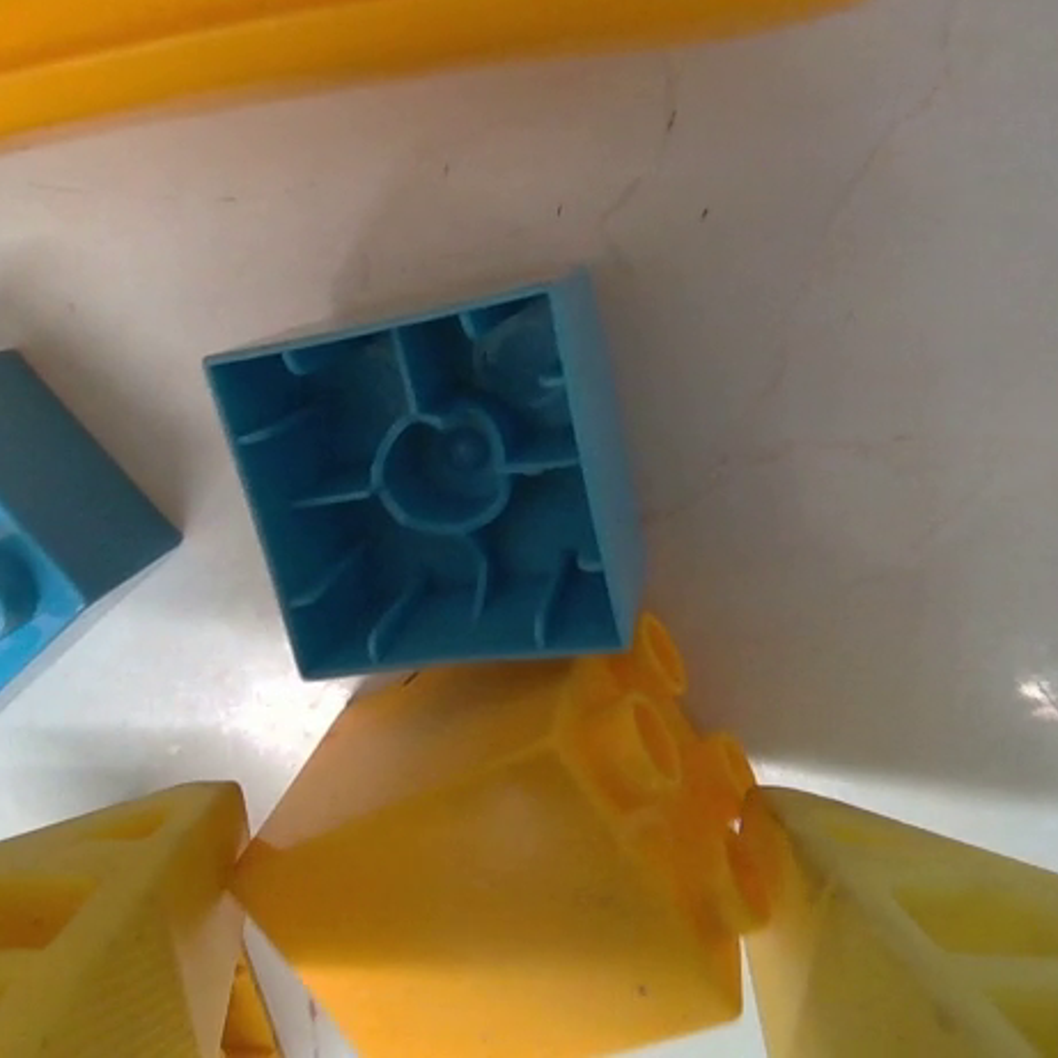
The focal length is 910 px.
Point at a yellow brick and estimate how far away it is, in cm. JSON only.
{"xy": [487, 898], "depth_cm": 7.9}
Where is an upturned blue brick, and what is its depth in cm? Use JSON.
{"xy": [430, 480], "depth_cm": 8.8}
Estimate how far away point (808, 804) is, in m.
0.09
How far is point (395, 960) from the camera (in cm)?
8.4
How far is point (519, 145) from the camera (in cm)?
8.7
